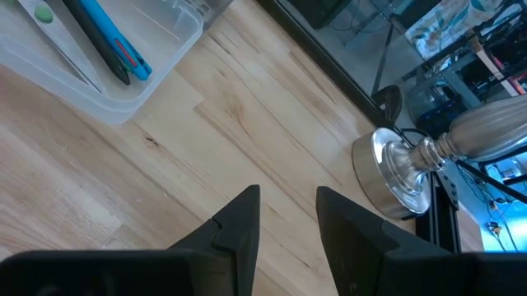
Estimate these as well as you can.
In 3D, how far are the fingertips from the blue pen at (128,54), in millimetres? 179
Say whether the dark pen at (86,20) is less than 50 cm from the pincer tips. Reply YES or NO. YES
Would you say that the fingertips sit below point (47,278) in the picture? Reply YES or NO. NO
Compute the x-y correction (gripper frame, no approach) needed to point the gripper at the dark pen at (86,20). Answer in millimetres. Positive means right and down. [-149, -78]
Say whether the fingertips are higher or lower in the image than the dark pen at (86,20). lower
